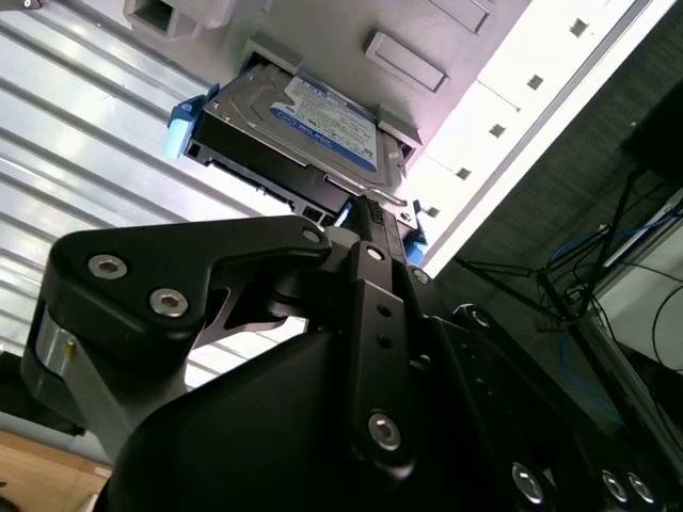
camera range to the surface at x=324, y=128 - 8 in.
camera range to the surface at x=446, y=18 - 11 in.
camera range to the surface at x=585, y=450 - 3 in.
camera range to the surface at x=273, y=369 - 3 in.
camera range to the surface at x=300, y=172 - 7 in.
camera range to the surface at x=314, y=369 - 3 in.
